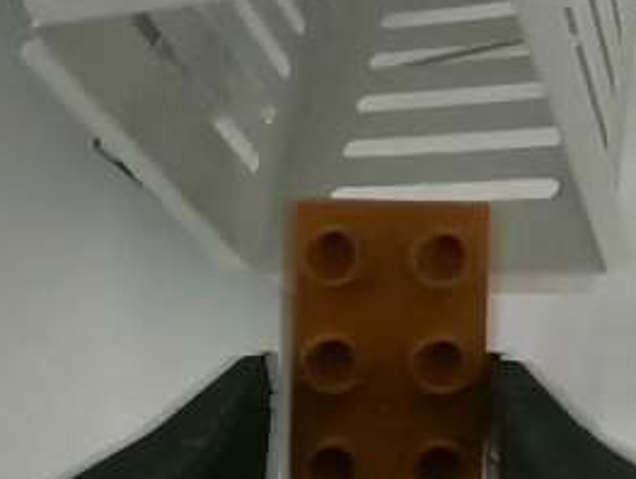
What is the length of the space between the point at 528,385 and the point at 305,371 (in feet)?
0.103

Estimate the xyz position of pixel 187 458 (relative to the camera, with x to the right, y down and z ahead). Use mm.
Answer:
(-14, 23, 102)

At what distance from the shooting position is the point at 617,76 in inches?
6.25

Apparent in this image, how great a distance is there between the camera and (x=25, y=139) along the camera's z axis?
37.0 centimetres

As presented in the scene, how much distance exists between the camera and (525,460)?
0.320ft

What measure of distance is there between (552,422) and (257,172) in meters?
0.104

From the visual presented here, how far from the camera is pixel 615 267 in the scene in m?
0.163

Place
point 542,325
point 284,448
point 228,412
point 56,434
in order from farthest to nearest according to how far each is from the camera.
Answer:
point 542,325 > point 56,434 > point 284,448 > point 228,412

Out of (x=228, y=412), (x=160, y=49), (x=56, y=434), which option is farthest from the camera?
(x=56, y=434)

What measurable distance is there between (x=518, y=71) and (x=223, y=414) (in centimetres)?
11.4

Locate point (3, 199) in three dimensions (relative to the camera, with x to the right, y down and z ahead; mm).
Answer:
(-114, -14, 361)

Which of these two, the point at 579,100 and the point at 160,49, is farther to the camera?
the point at 160,49

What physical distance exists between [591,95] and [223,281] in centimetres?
32.8

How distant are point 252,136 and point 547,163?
2.37 inches

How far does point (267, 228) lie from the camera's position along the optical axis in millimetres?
201

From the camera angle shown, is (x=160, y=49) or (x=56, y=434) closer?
(x=160, y=49)

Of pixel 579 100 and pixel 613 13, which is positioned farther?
pixel 613 13

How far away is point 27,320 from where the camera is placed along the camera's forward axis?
366mm

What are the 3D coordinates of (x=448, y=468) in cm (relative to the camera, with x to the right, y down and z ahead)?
(1.9, 3.3, 13.6)

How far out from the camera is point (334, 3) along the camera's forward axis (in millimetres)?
226

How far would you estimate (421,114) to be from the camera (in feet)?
0.671

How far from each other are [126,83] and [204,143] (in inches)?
0.91

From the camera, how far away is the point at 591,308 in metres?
0.387
